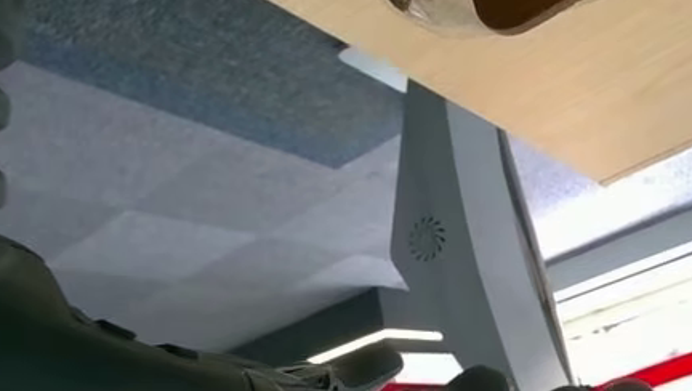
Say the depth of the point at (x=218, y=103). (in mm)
Roughly 1812 mm.
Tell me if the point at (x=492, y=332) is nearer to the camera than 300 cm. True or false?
True.
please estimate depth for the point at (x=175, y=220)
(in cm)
Roughly 240.0 cm.
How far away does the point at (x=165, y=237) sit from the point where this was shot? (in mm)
Roughly 2512 mm.
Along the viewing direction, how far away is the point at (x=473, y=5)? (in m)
Roughly 0.160 m.
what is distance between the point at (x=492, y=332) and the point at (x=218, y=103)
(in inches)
Roughly 37.0 in.
